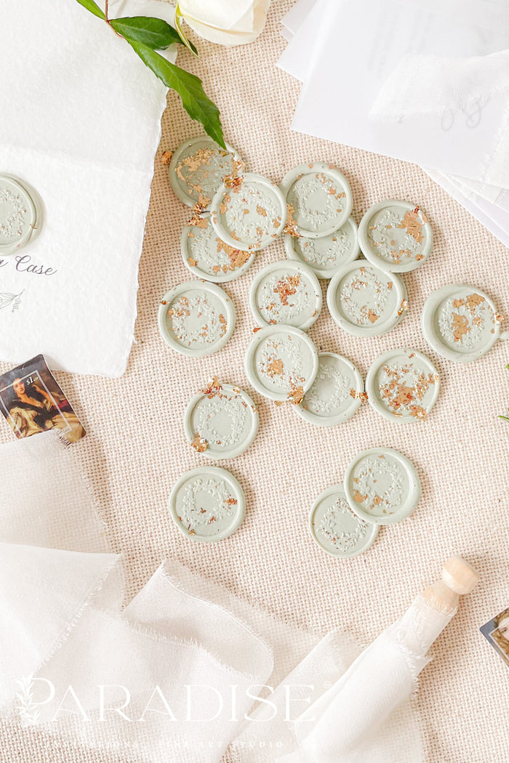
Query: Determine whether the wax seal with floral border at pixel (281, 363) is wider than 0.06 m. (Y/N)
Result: N
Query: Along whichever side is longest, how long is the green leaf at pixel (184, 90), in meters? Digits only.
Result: 0.050
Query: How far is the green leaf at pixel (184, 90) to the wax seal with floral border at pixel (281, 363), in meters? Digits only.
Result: 0.101
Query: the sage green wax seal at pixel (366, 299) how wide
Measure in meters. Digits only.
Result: 0.029
